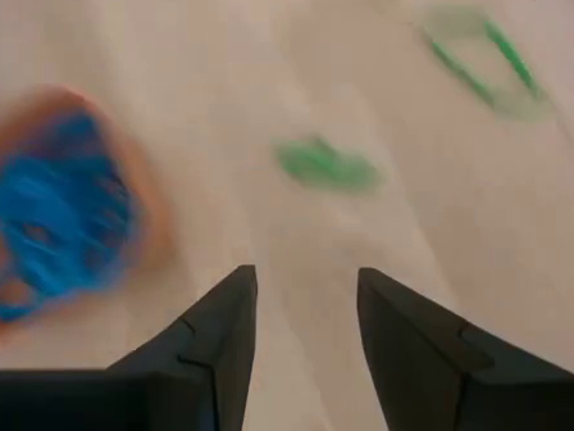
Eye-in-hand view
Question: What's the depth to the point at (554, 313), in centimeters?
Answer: 23.5

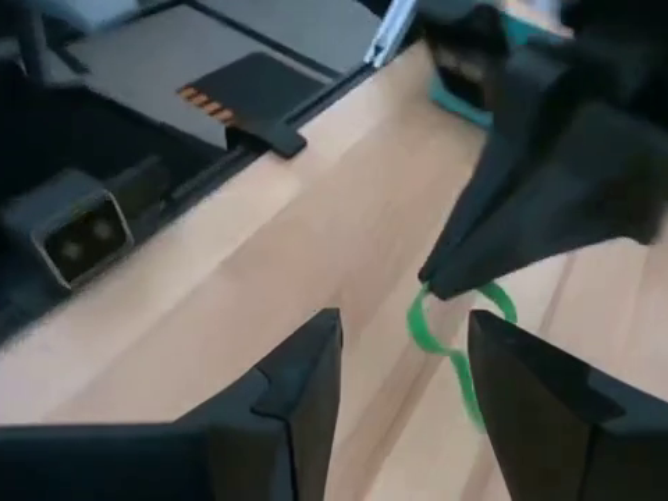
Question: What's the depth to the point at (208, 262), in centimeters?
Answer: 27.8

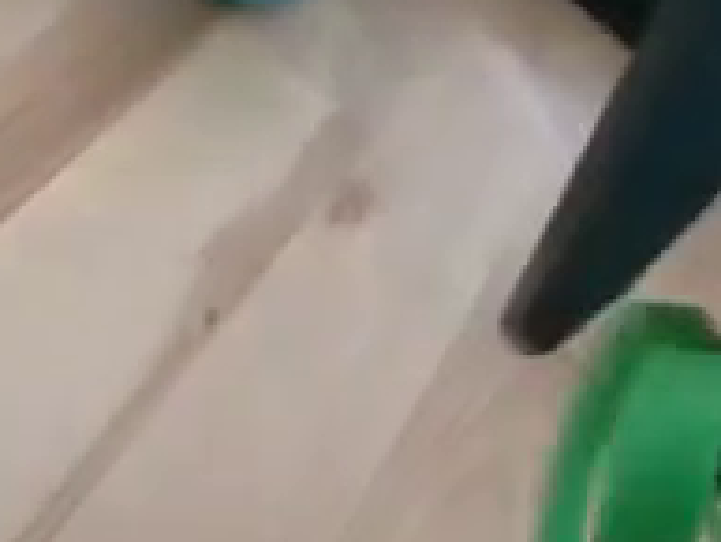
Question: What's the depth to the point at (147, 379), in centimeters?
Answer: 24.9

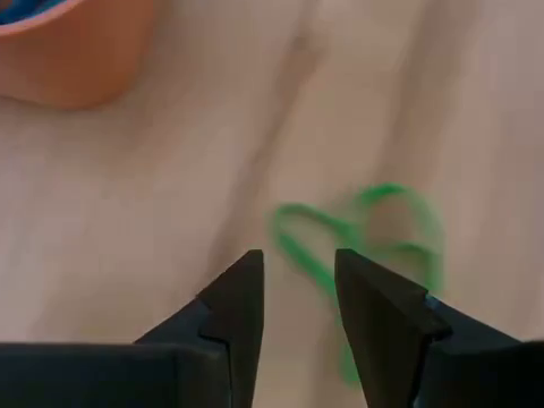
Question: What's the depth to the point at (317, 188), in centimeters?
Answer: 14.1

